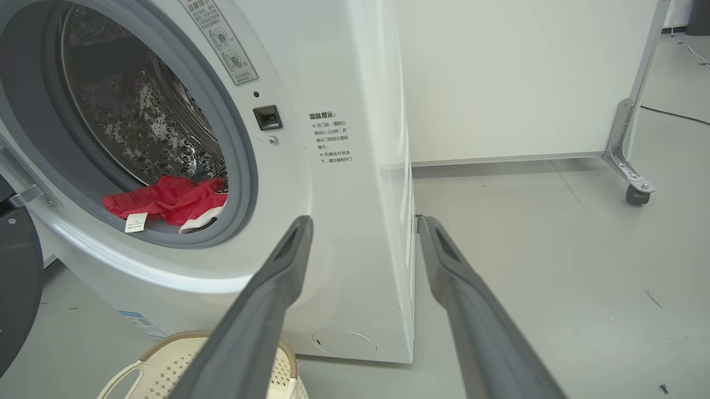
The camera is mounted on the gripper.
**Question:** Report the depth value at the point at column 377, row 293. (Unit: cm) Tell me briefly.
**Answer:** It's about 33.3cm away.

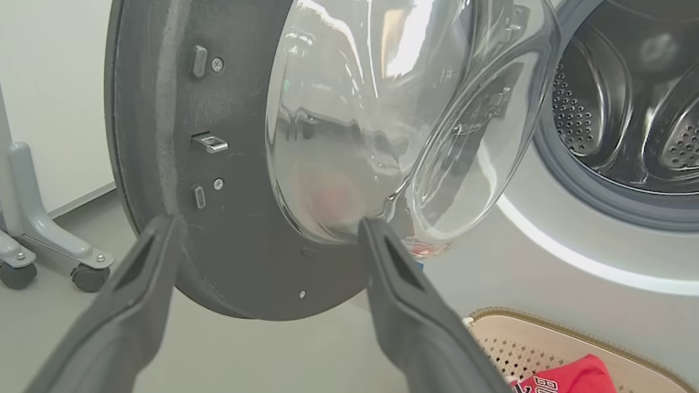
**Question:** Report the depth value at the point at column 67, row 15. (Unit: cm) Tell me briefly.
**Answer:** It's about 67.2cm away.

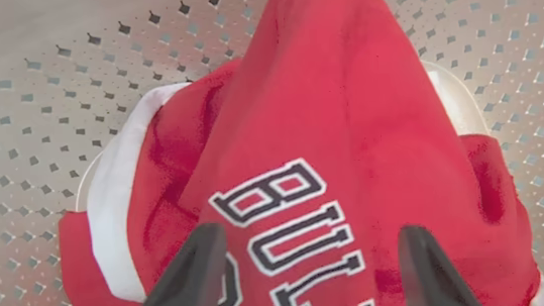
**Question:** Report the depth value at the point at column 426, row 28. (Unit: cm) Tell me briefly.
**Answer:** It's about 22.9cm away.

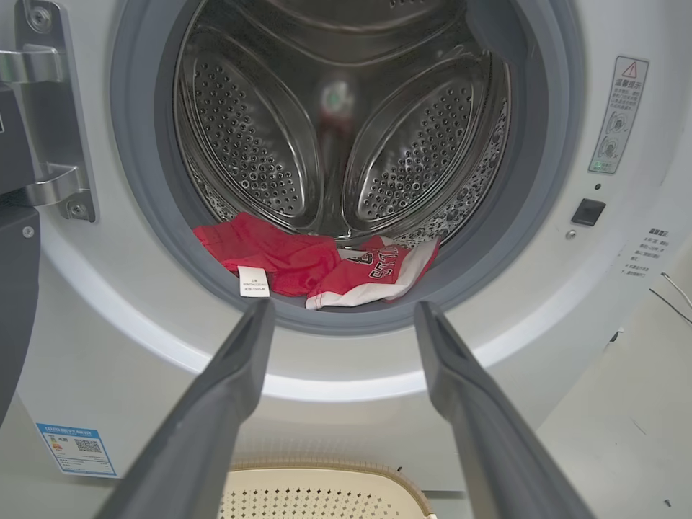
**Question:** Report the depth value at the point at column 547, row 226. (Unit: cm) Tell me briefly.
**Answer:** It's about 27.3cm away.

